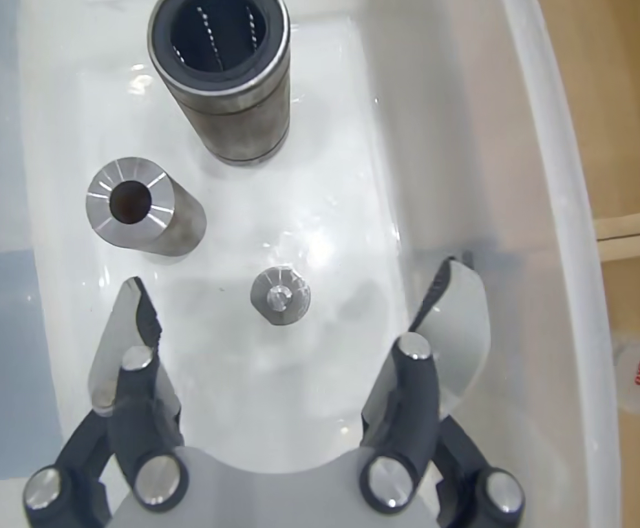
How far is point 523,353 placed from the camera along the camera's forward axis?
10.3cm

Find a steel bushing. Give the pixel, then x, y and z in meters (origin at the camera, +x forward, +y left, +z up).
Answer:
[144,208], at (0.123, 0.075, 0.024)

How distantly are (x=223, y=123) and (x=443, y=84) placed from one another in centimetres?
8.8

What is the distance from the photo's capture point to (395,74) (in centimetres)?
15.9

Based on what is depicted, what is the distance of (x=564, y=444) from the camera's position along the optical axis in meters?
0.091

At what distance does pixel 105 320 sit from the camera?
0.529 ft

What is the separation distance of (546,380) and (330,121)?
156 millimetres

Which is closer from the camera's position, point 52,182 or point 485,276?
point 485,276

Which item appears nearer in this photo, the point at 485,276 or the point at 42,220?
the point at 485,276

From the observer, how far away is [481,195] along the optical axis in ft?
0.365

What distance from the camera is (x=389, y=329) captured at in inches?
6.97

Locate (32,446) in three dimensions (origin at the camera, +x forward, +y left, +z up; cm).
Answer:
(15.4, 16.7, -10.7)

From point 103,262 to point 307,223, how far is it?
117 millimetres

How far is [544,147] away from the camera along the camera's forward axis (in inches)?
3.31

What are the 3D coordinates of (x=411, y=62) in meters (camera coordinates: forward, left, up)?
(0.142, -0.041, 0.092)

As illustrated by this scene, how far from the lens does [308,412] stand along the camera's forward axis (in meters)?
0.172

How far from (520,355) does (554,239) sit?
4.1cm

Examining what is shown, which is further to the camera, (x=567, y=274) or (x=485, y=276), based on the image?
(x=485, y=276)
